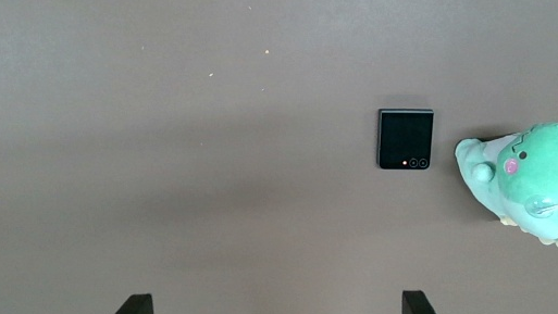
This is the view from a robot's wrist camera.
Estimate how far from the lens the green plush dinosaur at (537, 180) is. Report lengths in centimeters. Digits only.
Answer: 42.4
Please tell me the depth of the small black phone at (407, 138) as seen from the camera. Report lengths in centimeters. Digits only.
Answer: 57.6
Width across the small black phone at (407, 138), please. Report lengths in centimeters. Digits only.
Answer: 7.3
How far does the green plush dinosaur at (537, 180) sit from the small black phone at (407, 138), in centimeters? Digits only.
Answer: 18.6
